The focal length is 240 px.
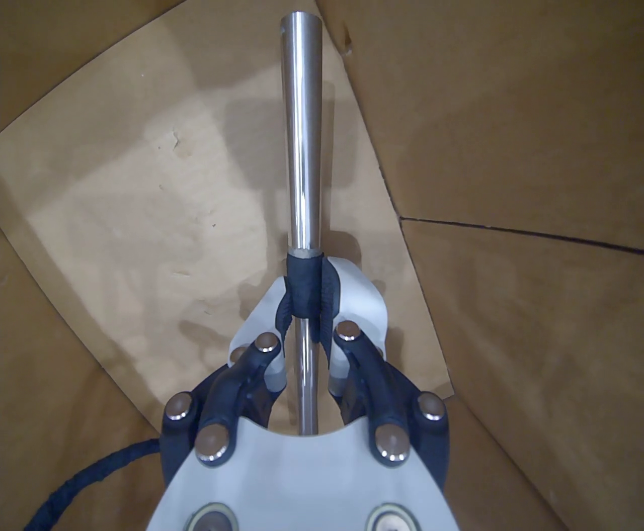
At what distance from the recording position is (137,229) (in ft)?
0.50

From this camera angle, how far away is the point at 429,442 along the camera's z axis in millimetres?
59

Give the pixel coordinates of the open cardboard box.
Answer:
[503,126]

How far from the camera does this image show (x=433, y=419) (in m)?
0.06

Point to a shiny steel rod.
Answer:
(300, 150)

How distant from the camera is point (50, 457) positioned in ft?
0.40

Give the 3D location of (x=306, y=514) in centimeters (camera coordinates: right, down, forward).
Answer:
(-0.1, 4.8, 4.7)

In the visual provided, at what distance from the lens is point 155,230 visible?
0.15 metres

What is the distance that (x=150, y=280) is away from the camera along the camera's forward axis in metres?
0.16

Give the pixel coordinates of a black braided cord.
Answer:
(76, 489)

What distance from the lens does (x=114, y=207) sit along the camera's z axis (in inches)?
5.73

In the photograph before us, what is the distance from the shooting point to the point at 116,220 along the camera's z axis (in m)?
0.15
